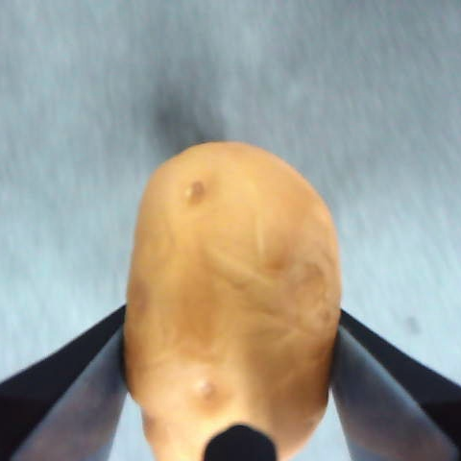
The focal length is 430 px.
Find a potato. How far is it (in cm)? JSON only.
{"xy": [233, 293], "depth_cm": 8.9}
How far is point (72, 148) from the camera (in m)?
0.174
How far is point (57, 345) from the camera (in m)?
0.192
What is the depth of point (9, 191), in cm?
17.9
